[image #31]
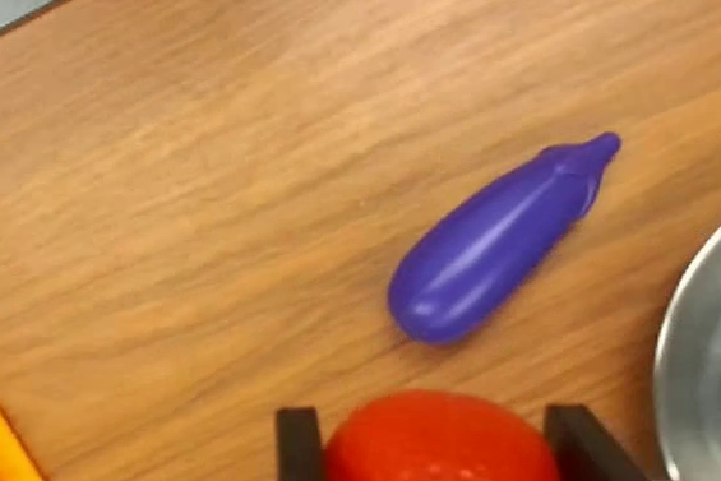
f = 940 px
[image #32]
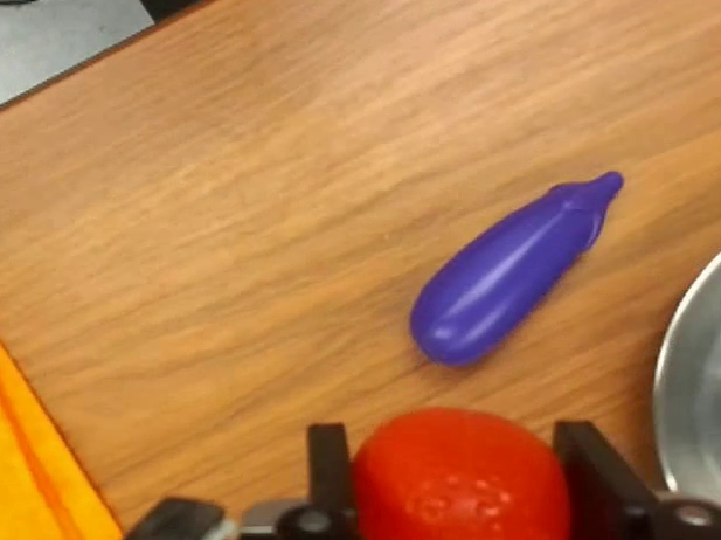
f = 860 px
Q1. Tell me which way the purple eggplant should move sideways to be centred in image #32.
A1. left

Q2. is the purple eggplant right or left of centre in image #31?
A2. right

